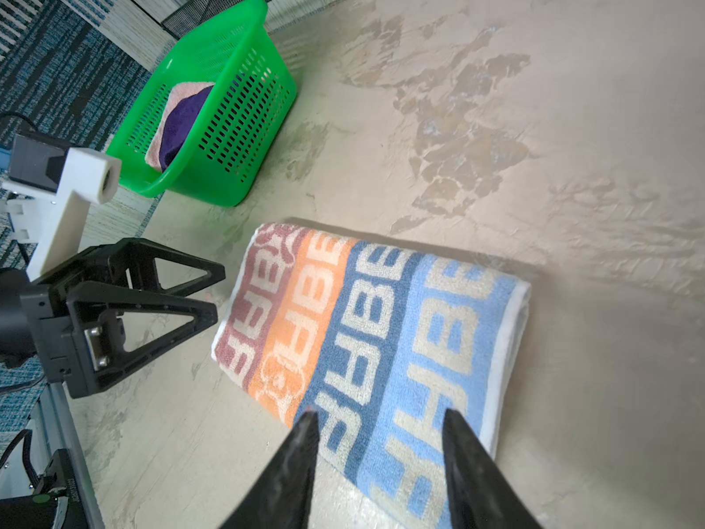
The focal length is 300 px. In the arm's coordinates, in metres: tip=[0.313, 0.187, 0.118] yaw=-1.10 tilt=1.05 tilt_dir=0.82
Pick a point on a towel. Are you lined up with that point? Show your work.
Towel: at (369, 333)
Where the gripper would land if it went straight down: (468, 429)
Error right in the image ≈ -0.059 m
Error up in the image ≈ 0.057 m
Image right, in the arm's axes = (cos(yaw), sin(yaw)) = (cos(-1.10), sin(-1.10)) = (0.454, -0.891)
Image up, in the arm's axes = (-sin(yaw), cos(yaw)) = (0.891, 0.454)
Move = error right × image right + error up × image up = -0.059 × (0.454, -0.891) + 0.057 × (0.891, 0.454) = (0.024, 0.078) m
Goal = tip + move = (0.313, 0.187) + (0.024, 0.078) = (0.337, 0.265) m
Length of the move = √(0.024² + 0.078²) = 0.082 m
Lined up (within 0.02 m)? 0.082 ≥ 0.02, so no
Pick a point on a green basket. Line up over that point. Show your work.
Green basket: at (224, 158)
Where the gripper would land if it went straight down: (468, 429)
Error right in the image ≈ -0.235 m
Error up in the image ≈ 0.266 m
Image right, in the arm's axes = (cos(yaw), sin(yaw)) = (cos(-1.10), sin(-1.10)) = (0.454, -0.891)
Image up, in the arm's axes = (-sin(yaw), cos(yaw)) = (0.891, 0.454)
Move = error right × image right + error up × image up = -0.235 × (0.454, -0.891) + 0.266 × (0.891, 0.454) = (0.130, 0.330) m
Goal = tip + move = (0.313, 0.187) + (0.130, 0.330) = (0.443, 0.517) m
Length of the move = √(0.130² + 0.330²) = 0.355 m
Lined up before the move (within 0.02 m)? 0.355 ≥ 0.02, so no
